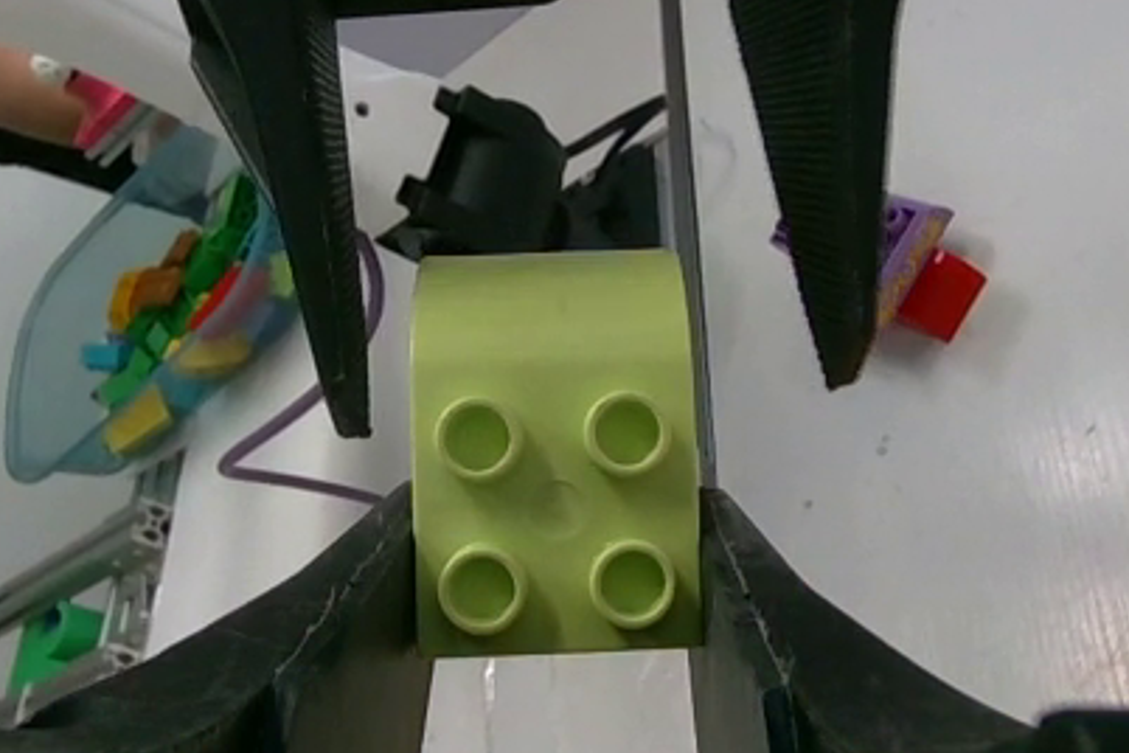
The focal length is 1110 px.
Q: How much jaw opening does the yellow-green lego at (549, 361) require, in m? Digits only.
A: 0.031
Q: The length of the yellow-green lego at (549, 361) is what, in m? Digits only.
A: 0.045
